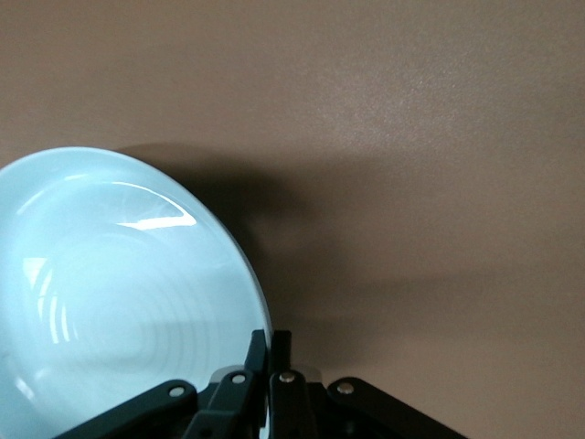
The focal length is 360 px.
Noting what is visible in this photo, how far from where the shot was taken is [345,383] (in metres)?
0.111

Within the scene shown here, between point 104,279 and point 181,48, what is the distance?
0.124 m

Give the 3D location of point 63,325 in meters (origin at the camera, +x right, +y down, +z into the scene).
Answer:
(-0.129, 0.058, 0.195)

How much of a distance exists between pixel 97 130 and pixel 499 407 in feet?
0.836

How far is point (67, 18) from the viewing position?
0.168 m

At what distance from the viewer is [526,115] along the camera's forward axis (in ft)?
0.520

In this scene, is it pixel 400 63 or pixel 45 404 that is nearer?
pixel 400 63

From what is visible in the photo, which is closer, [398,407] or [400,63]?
[398,407]

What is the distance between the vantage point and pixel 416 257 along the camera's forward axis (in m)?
0.175

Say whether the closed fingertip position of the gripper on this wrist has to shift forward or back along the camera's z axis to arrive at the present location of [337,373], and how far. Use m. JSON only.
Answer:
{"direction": "forward", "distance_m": 0.029}

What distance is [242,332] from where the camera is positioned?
0.594ft

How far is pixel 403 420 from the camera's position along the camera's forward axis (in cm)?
9.4

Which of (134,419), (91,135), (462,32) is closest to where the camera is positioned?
(134,419)

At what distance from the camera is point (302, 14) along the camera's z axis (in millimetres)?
159

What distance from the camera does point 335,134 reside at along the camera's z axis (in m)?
0.167

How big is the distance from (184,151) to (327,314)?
11.1 centimetres

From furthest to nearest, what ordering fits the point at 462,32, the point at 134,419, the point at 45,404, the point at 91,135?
the point at 45,404 > the point at 91,135 > the point at 462,32 > the point at 134,419

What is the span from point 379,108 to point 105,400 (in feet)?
0.709

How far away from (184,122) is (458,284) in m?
0.158

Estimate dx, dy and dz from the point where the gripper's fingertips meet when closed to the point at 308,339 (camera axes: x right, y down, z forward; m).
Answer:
(0.018, 0.004, 0.026)

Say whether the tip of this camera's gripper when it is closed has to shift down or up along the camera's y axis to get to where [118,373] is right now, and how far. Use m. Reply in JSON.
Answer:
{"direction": "down", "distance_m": 0.026}

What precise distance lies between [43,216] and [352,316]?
16.9cm

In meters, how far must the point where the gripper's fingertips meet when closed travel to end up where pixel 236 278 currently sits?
0.039

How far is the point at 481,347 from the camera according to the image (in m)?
0.181

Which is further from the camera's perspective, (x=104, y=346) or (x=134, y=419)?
(x=104, y=346)

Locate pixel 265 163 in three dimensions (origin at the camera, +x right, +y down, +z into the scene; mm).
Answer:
(-14, -28, 173)

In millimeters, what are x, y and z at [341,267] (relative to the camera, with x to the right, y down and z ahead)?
(24, 24, 181)
